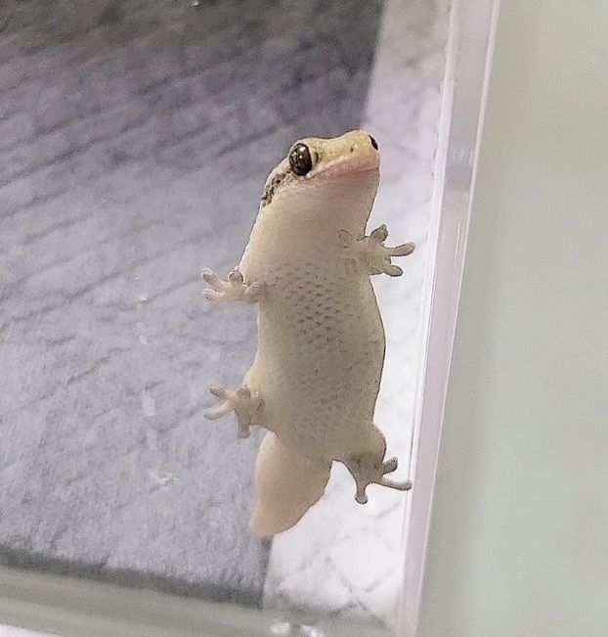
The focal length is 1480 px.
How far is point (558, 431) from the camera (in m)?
0.232
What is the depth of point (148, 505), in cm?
30.3
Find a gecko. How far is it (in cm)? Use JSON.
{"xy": [314, 327], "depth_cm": 21.9}
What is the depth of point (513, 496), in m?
0.225
